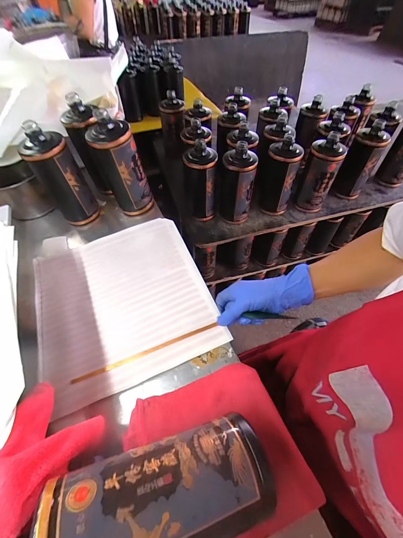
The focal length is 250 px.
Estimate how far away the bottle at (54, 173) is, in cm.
49.9
